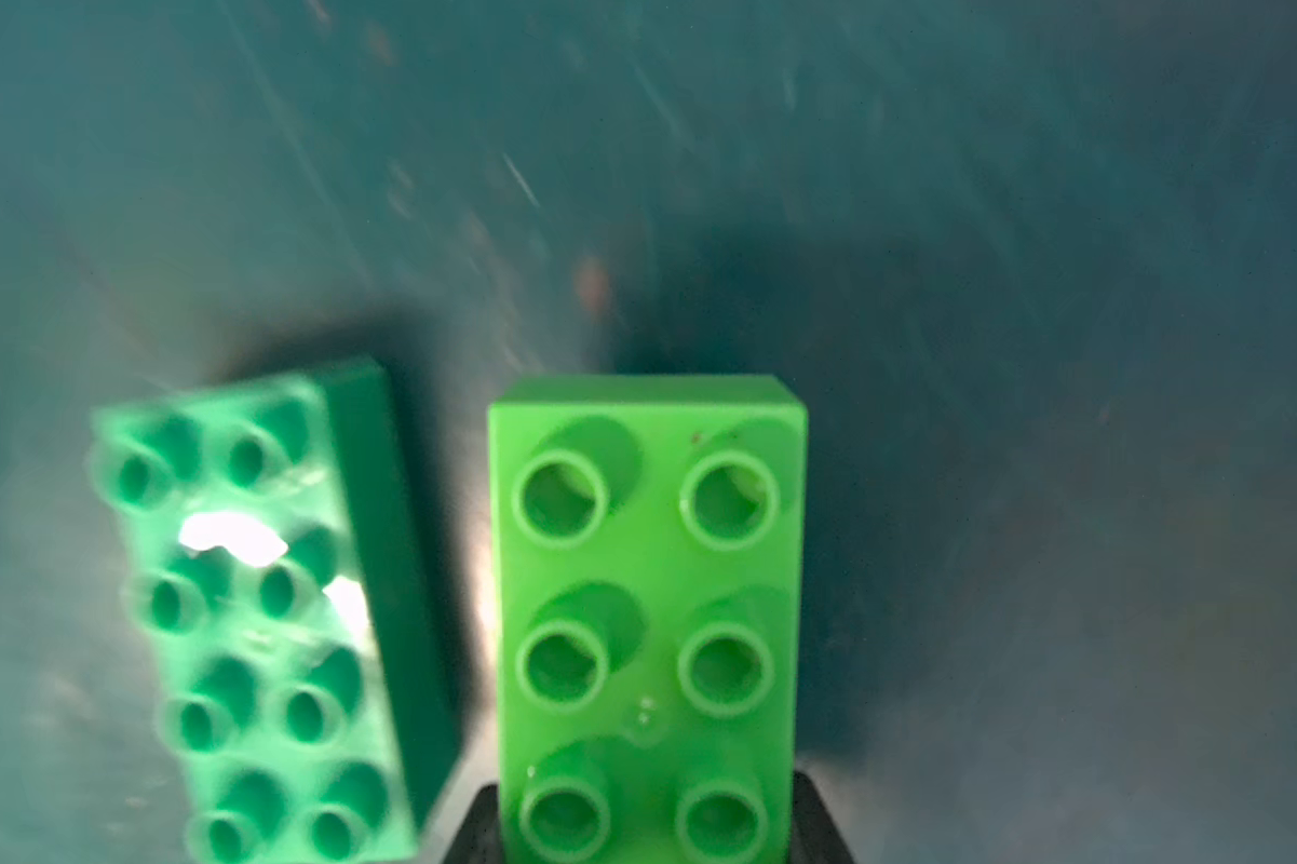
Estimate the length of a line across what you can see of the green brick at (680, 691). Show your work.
Physical span ≈ 3.2 cm
Edges: (497, 691), (795, 691)
Span in the image = 795 - 497 = 298 px
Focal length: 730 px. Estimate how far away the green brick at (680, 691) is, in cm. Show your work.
Distance = focal length * physical span / span in the image = 730 * 3.2 / 298 = 7.8 cm
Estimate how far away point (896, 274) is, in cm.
10.0
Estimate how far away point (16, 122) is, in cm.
11.4
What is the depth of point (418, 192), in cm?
10.7
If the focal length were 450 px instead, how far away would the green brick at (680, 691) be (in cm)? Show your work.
Distance = focal length * physical span / span in the image = 450 * 3.2 / 298 = 4.8 cm
